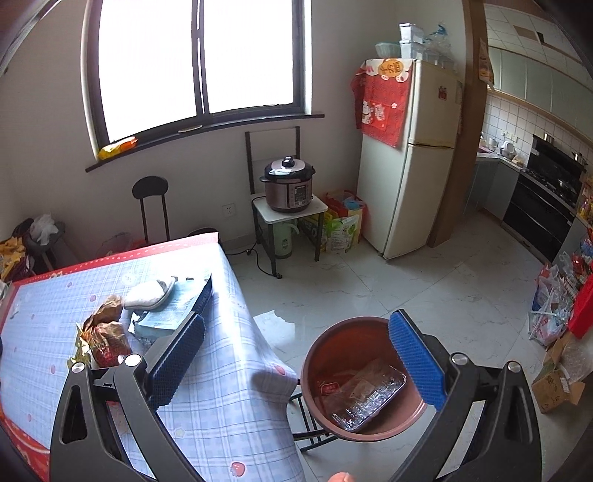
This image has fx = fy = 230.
**Question:** Which object has the greater depth, the brown bin or the pressure cooker?
A: the pressure cooker
B: the brown bin
**Answer:** A

**Question:** What's the pressure cooker's width?
A: 14 cm
B: 28 cm
**Answer:** B

